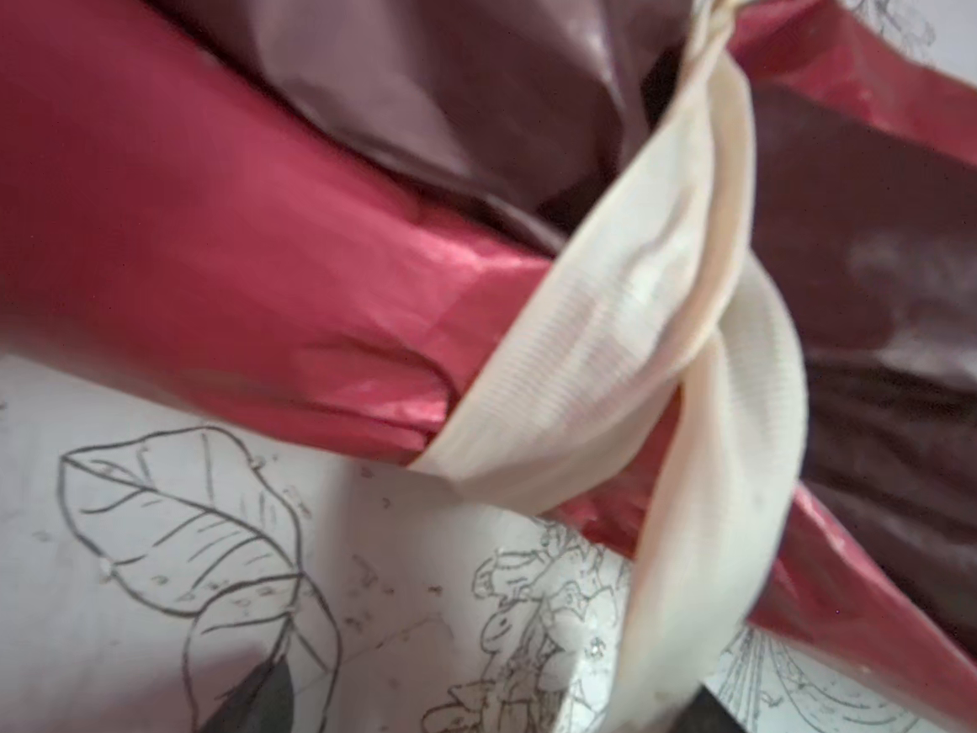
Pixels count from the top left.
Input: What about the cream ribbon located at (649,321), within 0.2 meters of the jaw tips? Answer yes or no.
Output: yes
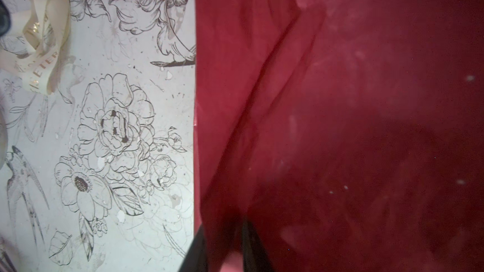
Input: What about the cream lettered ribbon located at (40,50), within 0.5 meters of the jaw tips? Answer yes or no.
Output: yes
